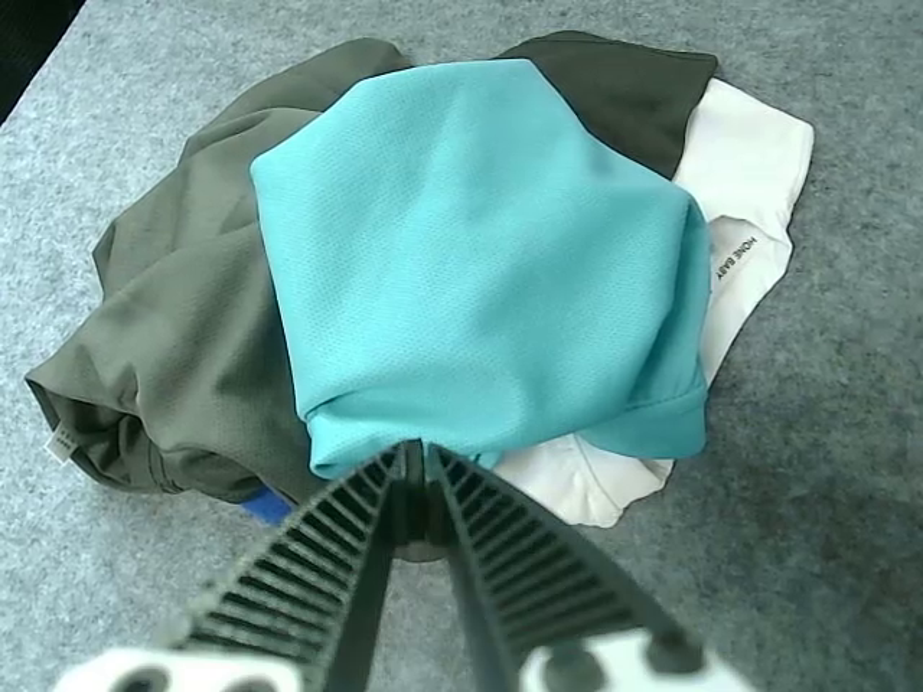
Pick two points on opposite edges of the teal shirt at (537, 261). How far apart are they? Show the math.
Real span ≈ 15.5 cm
Opposite edges: (273, 277), (706, 251)
Span in pixels = √((706 - 273)² + (277 - 251)²) = 434 px
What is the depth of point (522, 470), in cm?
26.7
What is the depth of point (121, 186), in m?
0.377
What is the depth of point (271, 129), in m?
0.302
